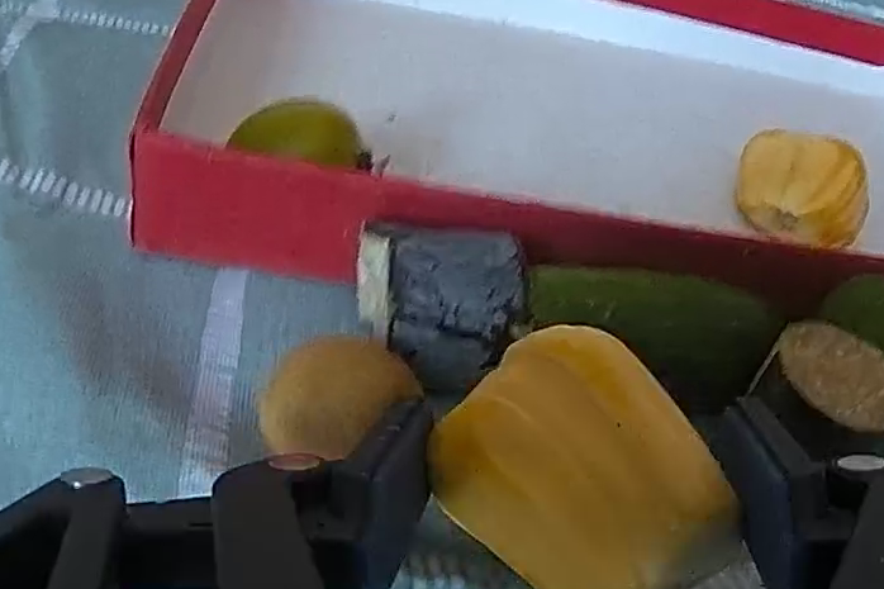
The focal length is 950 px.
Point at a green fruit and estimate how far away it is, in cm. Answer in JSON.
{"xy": [298, 131], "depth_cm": 21.5}
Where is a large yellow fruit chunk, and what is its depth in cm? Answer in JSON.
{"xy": [574, 462], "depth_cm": 12.8}
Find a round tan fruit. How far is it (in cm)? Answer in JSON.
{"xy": [333, 411], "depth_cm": 16.1}
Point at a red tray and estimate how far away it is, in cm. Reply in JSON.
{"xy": [258, 194], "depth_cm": 20.3}
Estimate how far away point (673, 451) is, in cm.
12.9
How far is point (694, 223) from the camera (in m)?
0.294
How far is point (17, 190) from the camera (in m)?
0.211
